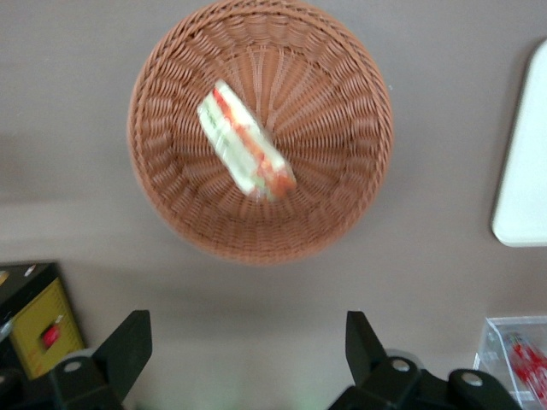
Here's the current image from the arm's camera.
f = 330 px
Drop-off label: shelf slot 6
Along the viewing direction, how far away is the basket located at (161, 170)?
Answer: approximately 39.9 cm
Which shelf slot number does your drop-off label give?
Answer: The label gives shelf slot 6.
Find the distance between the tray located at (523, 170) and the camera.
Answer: approximately 43.1 cm
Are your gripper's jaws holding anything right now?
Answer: No, they're empty.
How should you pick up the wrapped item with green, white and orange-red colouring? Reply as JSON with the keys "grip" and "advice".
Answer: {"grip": "gentle", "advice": "Close the jaws across its narrow sides and squeeze lightly so it isn't crushed."}
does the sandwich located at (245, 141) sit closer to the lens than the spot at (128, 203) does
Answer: yes
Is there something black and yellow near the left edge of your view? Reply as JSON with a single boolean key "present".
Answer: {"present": true}
